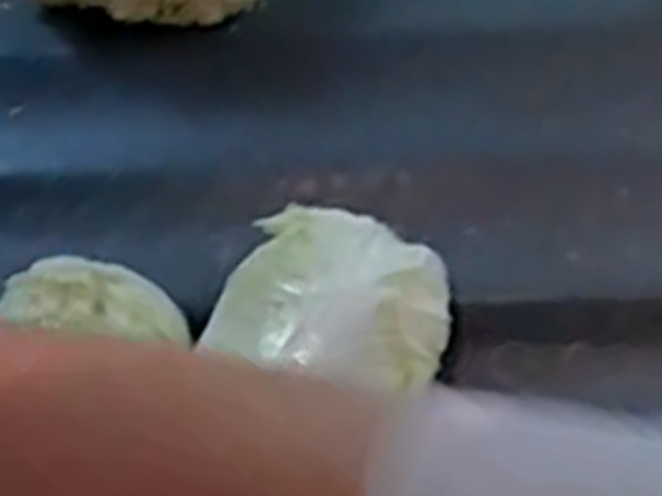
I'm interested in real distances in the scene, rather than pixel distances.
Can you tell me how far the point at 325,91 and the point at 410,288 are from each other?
211mm

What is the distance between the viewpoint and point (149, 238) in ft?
2.567

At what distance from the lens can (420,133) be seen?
2.629 feet

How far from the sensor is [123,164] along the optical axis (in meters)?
0.808

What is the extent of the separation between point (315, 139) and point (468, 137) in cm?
9.6

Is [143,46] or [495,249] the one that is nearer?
[495,249]

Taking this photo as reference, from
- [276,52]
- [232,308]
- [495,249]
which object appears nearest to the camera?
[232,308]

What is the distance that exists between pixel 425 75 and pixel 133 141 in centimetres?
19.3

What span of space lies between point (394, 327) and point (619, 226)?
18.3 centimetres

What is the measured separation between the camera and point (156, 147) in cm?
81.7

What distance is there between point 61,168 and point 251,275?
7.53 inches

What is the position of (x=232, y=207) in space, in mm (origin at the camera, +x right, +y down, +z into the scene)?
(-61, -25, 793)

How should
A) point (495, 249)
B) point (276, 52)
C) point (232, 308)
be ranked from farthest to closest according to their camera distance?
point (276, 52)
point (495, 249)
point (232, 308)

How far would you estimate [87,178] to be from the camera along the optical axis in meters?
0.798

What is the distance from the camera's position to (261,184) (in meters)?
0.801

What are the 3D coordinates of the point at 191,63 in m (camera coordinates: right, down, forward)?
(-0.094, -0.125, 0.846)

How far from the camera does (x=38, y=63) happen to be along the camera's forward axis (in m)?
0.834

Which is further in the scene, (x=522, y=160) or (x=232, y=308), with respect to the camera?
(x=522, y=160)

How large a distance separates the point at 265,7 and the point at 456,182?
0.184m

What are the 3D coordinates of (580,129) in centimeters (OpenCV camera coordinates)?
(15.0, -7.2, 78.1)

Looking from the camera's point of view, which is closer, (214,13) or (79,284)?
(79,284)

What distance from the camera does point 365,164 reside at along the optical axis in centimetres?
79.9

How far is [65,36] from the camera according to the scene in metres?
0.849
